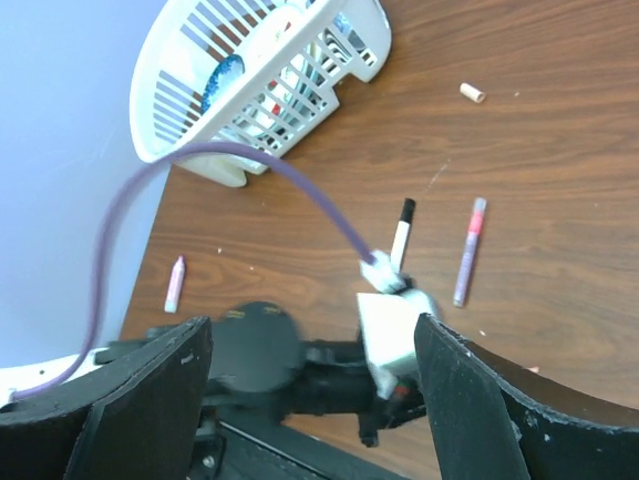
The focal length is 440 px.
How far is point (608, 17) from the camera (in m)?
0.445
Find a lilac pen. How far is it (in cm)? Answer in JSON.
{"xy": [480, 204], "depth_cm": 46.8}
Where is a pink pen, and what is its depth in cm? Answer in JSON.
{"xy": [179, 268], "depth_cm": 75.1}
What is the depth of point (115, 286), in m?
0.837
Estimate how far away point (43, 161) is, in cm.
73.1
